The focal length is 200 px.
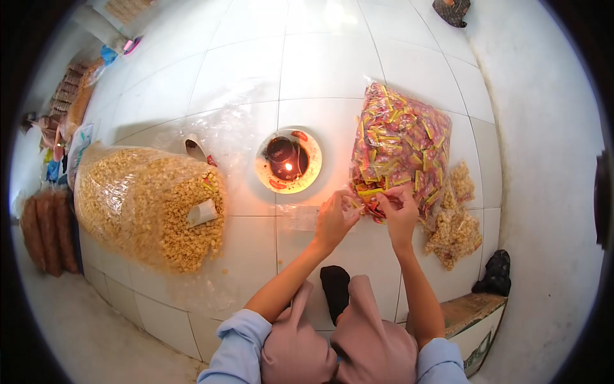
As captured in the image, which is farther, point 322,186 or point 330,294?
point 322,186

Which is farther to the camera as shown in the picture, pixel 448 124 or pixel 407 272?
pixel 448 124

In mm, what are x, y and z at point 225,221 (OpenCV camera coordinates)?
(-257, 65, 559)

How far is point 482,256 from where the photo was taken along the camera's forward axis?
21.18 inches

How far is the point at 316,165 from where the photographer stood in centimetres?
56.8

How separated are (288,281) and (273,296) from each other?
0.141 ft

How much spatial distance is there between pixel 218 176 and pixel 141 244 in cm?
37.4

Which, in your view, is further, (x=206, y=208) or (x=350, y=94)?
(x=350, y=94)

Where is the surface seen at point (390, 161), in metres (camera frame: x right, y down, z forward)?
(0.222, -0.104, 0.502)

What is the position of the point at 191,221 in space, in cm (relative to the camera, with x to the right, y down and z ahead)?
(-38.9, 7.1, 55.9)

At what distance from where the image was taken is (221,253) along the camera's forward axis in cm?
55.0

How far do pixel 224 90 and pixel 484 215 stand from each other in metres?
1.156

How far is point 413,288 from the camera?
29.5 centimetres

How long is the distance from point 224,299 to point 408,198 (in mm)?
629

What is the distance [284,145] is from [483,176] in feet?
2.565

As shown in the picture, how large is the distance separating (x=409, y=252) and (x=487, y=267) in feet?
2.178

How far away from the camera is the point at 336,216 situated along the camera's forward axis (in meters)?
0.392

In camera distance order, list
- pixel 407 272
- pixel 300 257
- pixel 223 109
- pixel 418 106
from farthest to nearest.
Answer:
pixel 223 109 > pixel 418 106 > pixel 300 257 > pixel 407 272

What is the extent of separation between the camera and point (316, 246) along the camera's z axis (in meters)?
0.391

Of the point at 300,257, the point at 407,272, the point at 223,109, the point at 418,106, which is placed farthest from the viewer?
the point at 223,109

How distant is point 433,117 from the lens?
0.460 m

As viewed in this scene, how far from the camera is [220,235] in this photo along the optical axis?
0.549 metres

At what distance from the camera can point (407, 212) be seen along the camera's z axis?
311 mm
